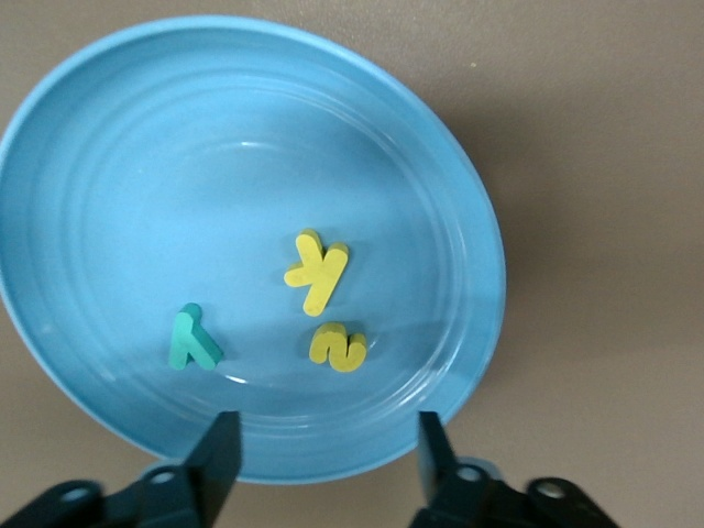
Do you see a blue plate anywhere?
Yes

